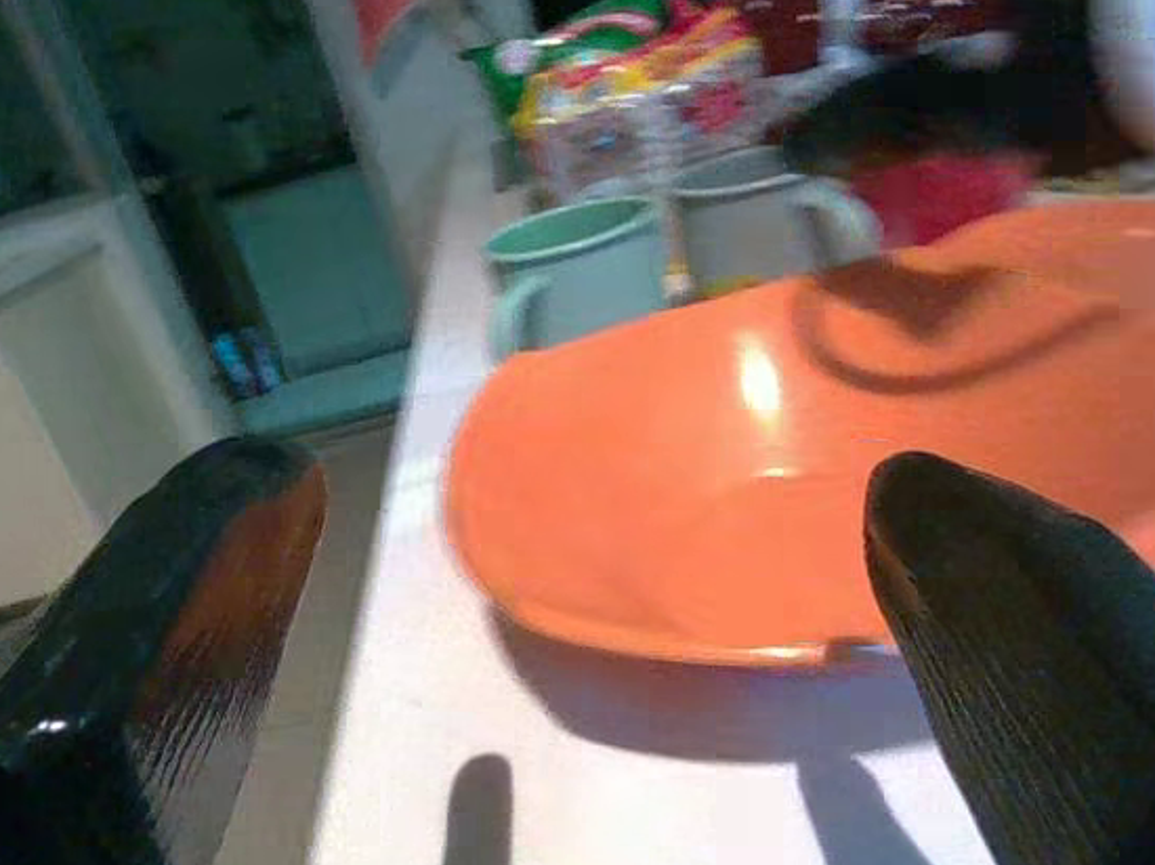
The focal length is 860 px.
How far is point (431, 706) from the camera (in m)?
0.23
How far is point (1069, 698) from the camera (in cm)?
6.5
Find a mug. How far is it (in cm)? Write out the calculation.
Location: (578, 267)
Edges: (502, 290), (664, 248)
Size in pixels = sqrt((664 - 502)^2 + (290 - 248)^2) = 167 px
True size ≈ 7.5 cm
Depth = focal length * true size / size in pixels = 860 * 7.5 / 167 = 38.6 cm
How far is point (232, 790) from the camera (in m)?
0.08
